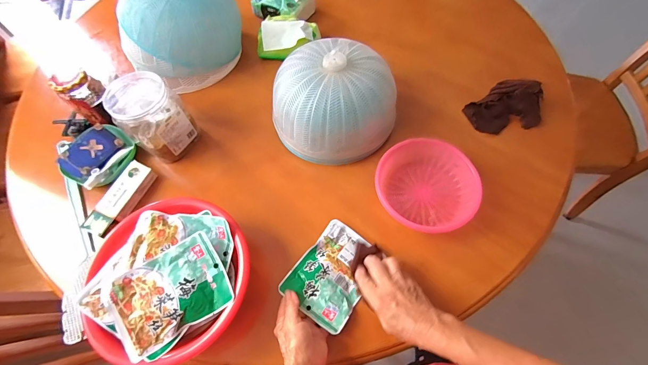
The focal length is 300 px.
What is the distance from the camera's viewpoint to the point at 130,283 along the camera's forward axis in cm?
42.1

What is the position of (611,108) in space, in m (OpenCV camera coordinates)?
(0.962, -0.247, 1.022)

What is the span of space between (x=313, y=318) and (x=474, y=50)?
0.669 metres

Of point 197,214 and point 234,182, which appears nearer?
point 197,214

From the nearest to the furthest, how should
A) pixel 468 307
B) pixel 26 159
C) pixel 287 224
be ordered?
pixel 468 307 < pixel 287 224 < pixel 26 159

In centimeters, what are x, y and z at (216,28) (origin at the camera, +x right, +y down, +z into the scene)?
(-22.8, -32.6, 64.5)

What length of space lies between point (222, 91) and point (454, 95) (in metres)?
0.511

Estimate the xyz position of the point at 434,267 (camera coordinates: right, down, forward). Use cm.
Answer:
(18.0, 13.8, 49.6)

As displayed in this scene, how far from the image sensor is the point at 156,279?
0.422 metres

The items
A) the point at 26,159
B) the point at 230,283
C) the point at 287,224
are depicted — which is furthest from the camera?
the point at 26,159

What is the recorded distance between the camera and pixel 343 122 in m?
0.512

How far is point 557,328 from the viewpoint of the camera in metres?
1.296

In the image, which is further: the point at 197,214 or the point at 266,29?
the point at 266,29

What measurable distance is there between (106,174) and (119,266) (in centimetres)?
22.5

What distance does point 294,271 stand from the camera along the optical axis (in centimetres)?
47.9

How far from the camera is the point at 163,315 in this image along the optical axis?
408 mm

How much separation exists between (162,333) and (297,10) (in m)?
0.715

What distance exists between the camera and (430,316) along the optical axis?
0.378 meters

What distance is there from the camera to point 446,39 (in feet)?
2.396

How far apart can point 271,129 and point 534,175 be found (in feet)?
1.685

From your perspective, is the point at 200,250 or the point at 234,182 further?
the point at 234,182

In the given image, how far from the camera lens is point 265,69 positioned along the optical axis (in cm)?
70.4

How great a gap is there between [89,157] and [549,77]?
949 mm
